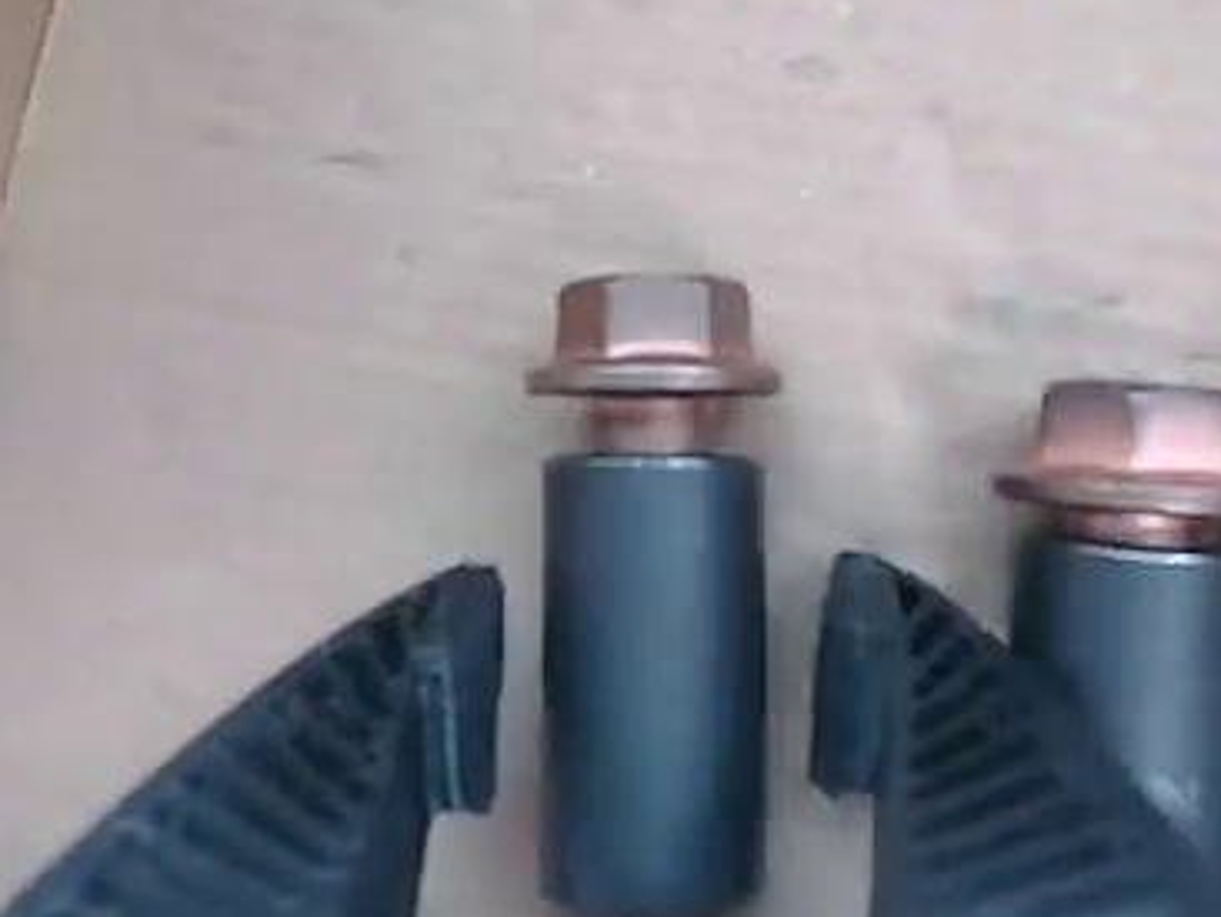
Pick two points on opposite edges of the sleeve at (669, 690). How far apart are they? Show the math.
Actual size ≈ 1.9 cm
Endpoints: (545, 690), (765, 690)
Size in pixels = 765 − 545 = 220 px
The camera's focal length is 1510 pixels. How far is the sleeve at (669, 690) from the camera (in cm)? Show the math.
Depth = focal length × actual size / size in pixels = 1510 × 1.9 / 220 = 13.0 cm
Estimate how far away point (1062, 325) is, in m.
0.142
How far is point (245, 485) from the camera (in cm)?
15.8
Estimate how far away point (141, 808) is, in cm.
9.4
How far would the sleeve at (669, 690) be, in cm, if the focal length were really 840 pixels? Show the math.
Depth = focal length × actual size / size in pixels = 840 × 1.9 / 220 = 7.3 cm
